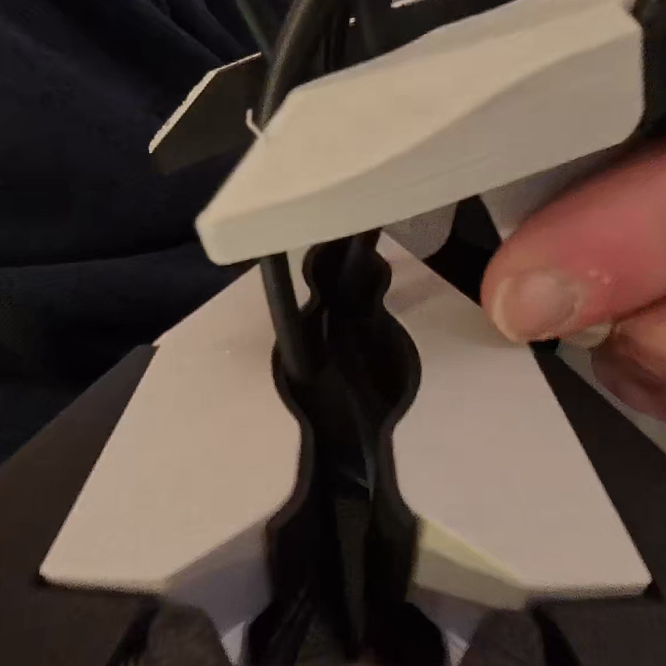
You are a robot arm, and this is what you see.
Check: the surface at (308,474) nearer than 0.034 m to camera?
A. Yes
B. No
B.
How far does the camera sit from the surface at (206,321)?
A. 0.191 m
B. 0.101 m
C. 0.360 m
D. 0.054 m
B.
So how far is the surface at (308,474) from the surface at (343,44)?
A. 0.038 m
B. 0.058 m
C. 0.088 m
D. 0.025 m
B.
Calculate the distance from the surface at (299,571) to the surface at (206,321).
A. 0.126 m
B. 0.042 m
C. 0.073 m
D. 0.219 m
B.
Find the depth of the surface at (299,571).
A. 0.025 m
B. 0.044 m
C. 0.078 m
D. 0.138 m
C.
